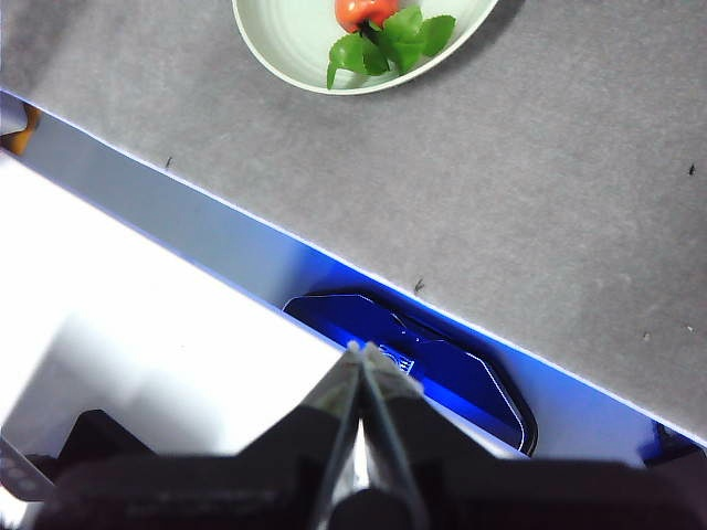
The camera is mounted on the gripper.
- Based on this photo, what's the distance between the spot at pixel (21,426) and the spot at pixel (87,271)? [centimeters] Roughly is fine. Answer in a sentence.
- Measured point to point, the spot at pixel (21,426) and the spot at pixel (87,271) are 14 centimetres apart.
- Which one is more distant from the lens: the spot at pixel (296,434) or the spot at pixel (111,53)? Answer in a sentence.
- In terms of distance to the camera, between the spot at pixel (296,434) and the spot at pixel (111,53) the larger belongs to the spot at pixel (111,53).
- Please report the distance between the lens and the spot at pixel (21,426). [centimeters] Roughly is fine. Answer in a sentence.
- The scene depth at the spot at pixel (21,426) is 40 centimetres.
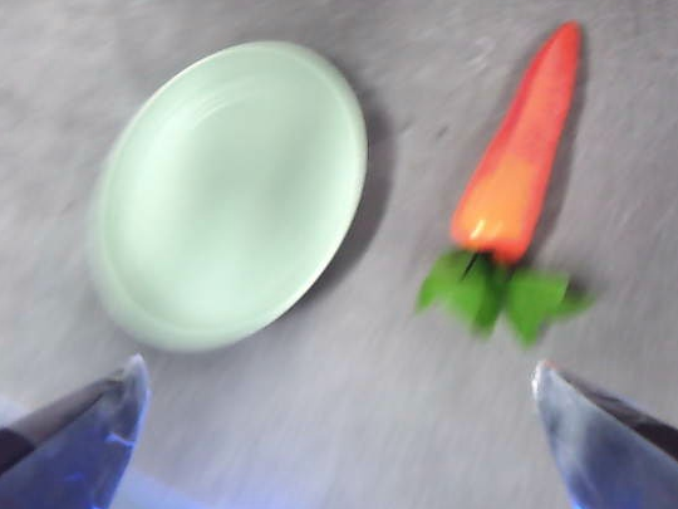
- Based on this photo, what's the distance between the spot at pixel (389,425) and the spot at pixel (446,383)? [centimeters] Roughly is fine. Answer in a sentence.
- Measured point to point, the spot at pixel (389,425) and the spot at pixel (446,383) are 4 centimetres apart.
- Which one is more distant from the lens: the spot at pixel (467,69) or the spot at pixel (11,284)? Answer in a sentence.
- In terms of distance to the camera, between the spot at pixel (467,69) and the spot at pixel (11,284) the larger belongs to the spot at pixel (11,284).
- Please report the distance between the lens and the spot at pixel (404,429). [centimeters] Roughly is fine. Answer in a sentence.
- The scene depth at the spot at pixel (404,429) is 30 centimetres.
